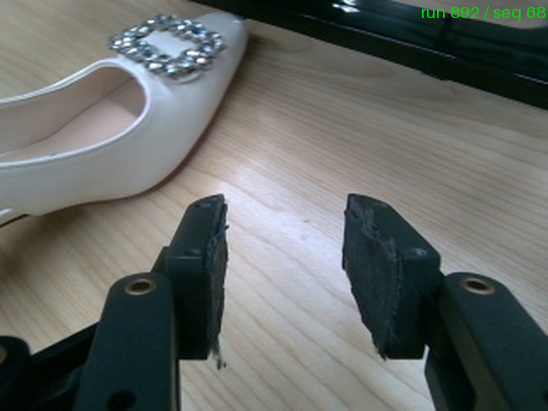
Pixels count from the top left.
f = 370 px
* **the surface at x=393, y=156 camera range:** 0.173 meters.
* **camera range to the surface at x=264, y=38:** 0.228 meters.
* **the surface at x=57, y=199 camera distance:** 0.154 meters.
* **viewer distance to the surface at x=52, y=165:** 0.140 meters.
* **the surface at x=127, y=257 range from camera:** 0.176 meters.
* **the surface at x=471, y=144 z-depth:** 0.167 meters.
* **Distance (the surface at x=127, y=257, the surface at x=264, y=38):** 0.152 meters.
